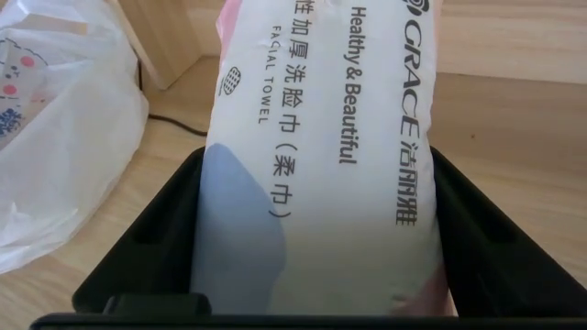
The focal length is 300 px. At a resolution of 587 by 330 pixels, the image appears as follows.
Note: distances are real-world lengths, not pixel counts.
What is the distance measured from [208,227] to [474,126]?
34.6 cm

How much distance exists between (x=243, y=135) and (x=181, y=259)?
0.039 meters

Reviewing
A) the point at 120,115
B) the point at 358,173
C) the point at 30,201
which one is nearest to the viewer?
the point at 358,173

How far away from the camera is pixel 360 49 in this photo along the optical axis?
89mm

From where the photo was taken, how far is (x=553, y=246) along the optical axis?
23.8 cm

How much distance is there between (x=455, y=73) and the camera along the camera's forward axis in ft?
1.331

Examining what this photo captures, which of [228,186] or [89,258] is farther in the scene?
[89,258]

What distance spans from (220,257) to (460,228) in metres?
0.068

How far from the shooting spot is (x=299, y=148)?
86mm

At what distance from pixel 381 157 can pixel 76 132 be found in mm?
316

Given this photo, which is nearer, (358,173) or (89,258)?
(358,173)

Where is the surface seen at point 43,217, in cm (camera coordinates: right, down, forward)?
(-22.5, 4.9, 27.2)

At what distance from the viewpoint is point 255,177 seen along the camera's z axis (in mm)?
86

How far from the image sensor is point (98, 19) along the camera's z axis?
35.5 centimetres

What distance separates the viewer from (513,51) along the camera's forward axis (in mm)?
334

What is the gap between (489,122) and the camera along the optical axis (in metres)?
0.338

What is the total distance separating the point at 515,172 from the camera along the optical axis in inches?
11.49

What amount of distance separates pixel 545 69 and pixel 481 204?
0.357 m

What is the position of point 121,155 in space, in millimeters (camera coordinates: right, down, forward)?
(-192, -9, 339)

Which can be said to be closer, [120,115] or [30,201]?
[30,201]

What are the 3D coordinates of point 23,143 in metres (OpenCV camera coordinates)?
(-0.235, -0.017, 0.263)

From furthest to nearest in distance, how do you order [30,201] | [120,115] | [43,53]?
[43,53]
[120,115]
[30,201]

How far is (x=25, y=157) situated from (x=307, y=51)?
0.294 metres
